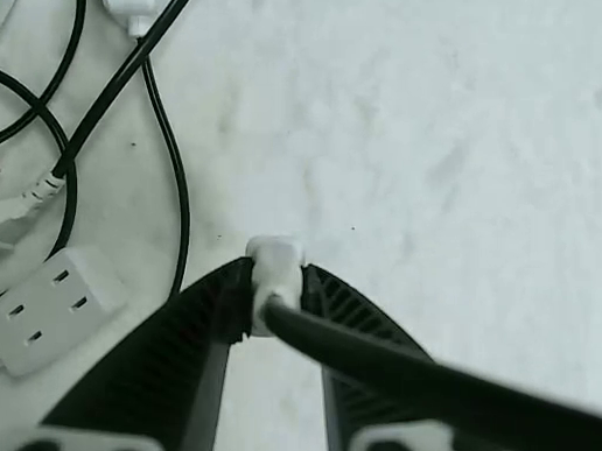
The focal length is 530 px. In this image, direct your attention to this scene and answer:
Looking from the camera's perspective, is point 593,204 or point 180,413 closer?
point 180,413

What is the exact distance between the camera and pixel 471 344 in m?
0.201

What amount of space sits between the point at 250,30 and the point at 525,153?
0.117 metres

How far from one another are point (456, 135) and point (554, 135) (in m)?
0.035

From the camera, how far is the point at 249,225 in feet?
0.685

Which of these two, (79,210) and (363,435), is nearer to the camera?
(363,435)

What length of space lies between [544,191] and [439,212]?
39 millimetres

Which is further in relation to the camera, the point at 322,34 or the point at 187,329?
the point at 322,34

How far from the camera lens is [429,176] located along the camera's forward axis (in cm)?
20.4

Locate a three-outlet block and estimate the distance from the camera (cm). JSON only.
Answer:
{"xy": [50, 310], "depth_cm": 19.8}

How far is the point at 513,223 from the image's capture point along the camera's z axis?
201mm

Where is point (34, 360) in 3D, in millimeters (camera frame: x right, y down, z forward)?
(-101, 51, 202)

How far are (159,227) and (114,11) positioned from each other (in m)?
0.083

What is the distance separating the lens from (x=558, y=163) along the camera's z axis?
20.0cm

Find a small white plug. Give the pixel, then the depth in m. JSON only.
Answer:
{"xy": [274, 262], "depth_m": 0.133}

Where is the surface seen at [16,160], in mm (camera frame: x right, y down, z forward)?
(-118, -27, 216)

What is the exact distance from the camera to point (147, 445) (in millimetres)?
75

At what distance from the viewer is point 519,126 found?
0.662 feet

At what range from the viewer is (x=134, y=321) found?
0.211 meters
